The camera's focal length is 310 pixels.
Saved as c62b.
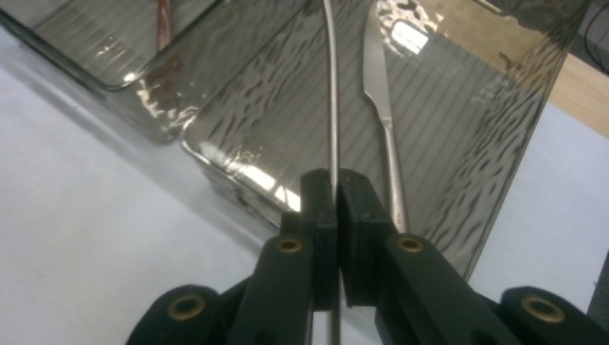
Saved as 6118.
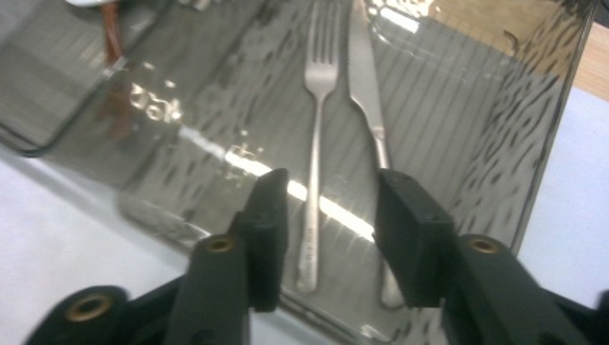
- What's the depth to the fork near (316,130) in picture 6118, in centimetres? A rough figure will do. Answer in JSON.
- {"estimate_cm": 22}
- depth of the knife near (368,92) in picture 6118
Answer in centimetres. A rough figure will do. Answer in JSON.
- {"estimate_cm": 23}
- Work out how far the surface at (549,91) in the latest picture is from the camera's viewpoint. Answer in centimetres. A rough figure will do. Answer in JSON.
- {"estimate_cm": 16}
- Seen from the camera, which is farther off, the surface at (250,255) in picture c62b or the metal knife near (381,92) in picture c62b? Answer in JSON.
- {"estimate": "metal knife near (381,92) in picture c62b"}
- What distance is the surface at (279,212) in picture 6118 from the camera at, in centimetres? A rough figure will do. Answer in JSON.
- {"estimate_cm": 8}
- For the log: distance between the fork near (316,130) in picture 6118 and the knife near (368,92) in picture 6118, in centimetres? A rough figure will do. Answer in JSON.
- {"estimate_cm": 5}
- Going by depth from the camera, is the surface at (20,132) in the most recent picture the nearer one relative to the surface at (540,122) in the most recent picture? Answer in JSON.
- {"estimate": false}
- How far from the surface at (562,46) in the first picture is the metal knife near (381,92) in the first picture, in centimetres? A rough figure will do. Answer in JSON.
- {"estimate_cm": 12}
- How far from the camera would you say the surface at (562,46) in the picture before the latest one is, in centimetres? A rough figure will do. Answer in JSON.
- {"estimate_cm": 21}
